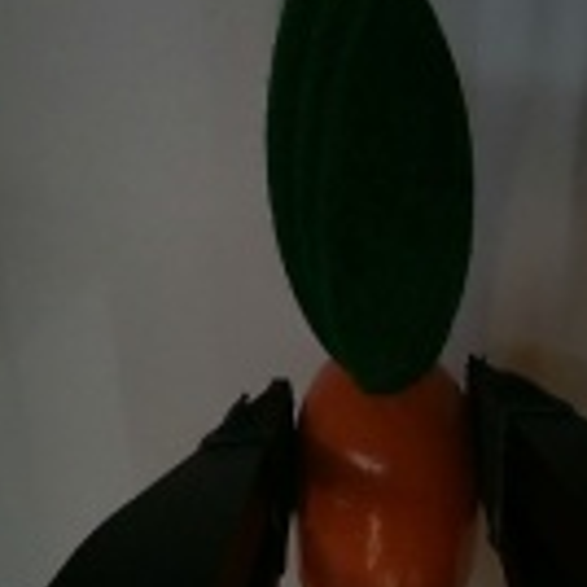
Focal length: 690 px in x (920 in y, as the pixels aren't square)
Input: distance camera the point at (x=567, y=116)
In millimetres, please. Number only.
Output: 144
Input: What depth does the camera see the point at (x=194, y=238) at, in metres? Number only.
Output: 0.204
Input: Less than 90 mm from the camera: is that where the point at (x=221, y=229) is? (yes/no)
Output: no
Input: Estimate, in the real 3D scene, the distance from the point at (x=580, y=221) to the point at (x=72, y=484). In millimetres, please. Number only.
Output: 200
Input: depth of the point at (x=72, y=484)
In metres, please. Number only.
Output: 0.266
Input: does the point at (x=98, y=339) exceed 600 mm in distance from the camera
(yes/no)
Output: no
